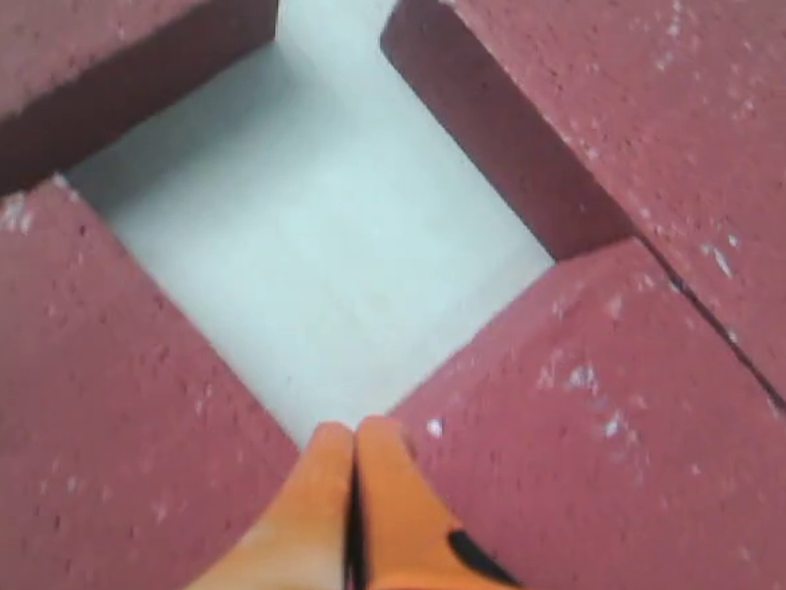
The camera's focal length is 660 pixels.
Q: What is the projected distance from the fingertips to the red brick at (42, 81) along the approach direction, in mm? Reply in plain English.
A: Looking down the gripper's axis, the fingertips are behind the red brick at (42, 81) by 80 mm.
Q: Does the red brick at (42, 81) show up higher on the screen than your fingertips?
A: Yes.
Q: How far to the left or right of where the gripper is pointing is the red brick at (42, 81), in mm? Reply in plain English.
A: I need to move sideways to line up with the red brick at (42, 81), and the move is 81 mm left.
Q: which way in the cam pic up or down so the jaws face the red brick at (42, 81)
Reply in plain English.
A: Seen from the hand camera, aiming at the red brick at (42, 81) calls for a shift up.
